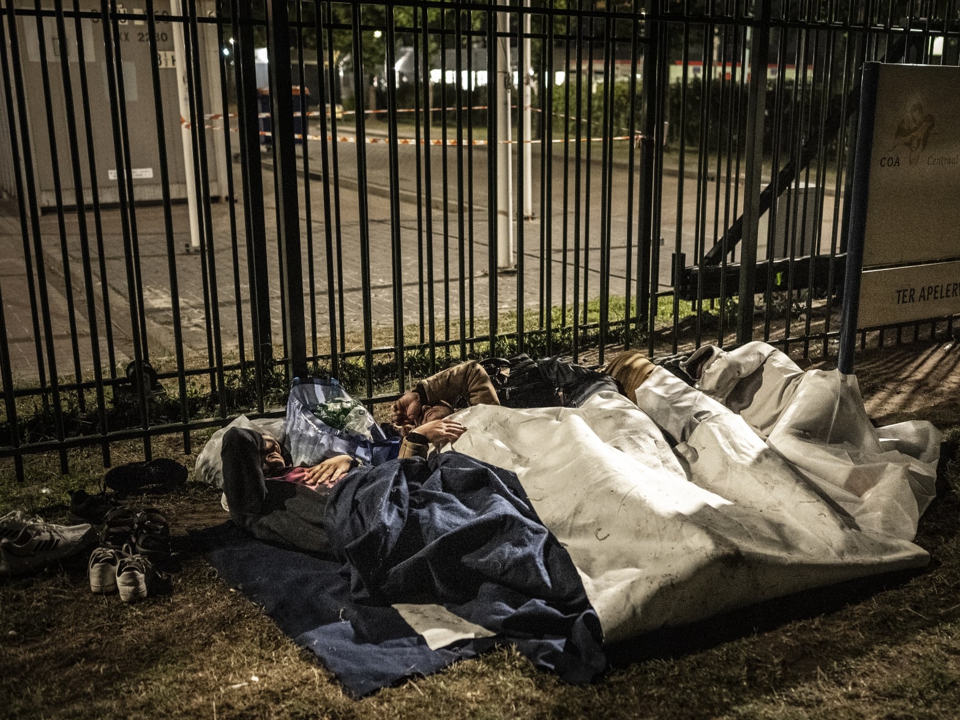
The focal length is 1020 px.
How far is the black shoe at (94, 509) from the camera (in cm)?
421.9
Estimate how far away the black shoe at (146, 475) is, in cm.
472.3
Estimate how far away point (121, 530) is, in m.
4.047
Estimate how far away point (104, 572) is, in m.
3.811
